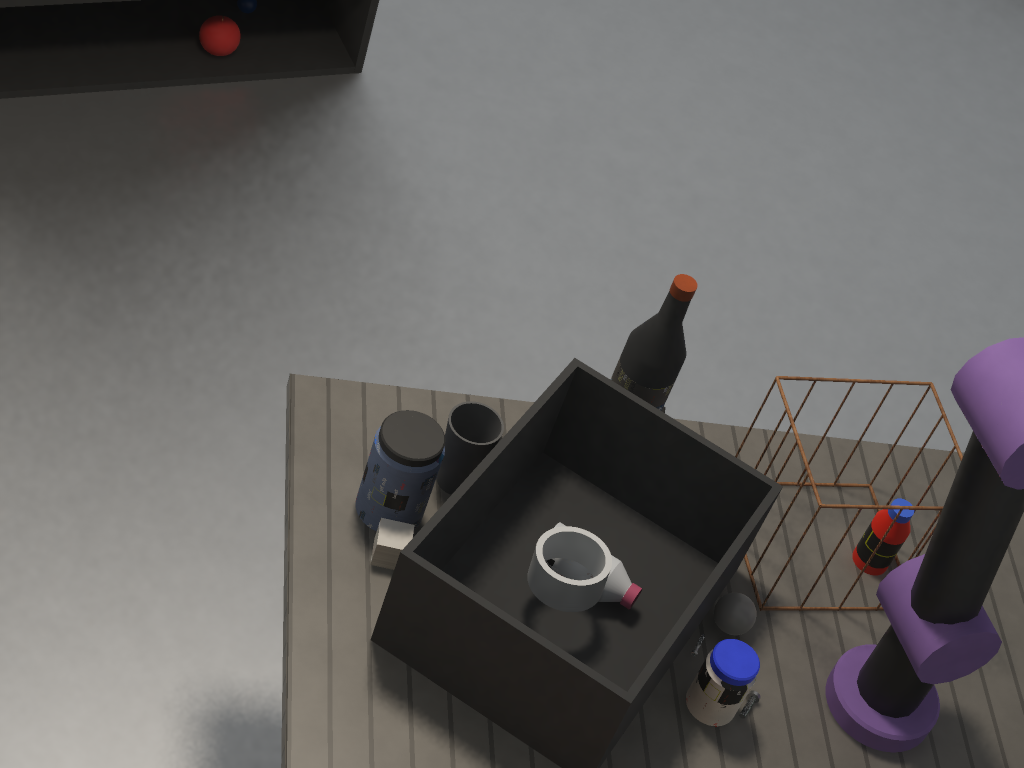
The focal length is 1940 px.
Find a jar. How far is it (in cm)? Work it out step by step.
Pixel: (401, 469)
Endpoints: (385, 518), (420, 412)
Size in the image = √((420 - 385)² + (518 - 412)²) = 112 px
Real size ≈ 13.6 cm
Distance = focal length · real size / size in the image = 1940 · 13.6 / 112 = 235.6 cm
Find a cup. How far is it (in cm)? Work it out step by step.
Pixel: (467, 442)
Endpoints: (446, 430), (481, 461)
Size in the image = √((481 - 446)² + (461 - 430)²) = 47 px
Real size ≈ 5.8 cm
Distance = focal length · real size / size in the image = 1940 · 5.8 / 47 = 239.4 cm
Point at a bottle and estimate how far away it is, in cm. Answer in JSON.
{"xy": [889, 541], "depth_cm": 246.4}
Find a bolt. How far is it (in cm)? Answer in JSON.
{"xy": [750, 702], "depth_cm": 231.4}
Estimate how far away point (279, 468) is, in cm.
324.5
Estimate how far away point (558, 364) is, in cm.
357.2
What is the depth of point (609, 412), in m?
2.409
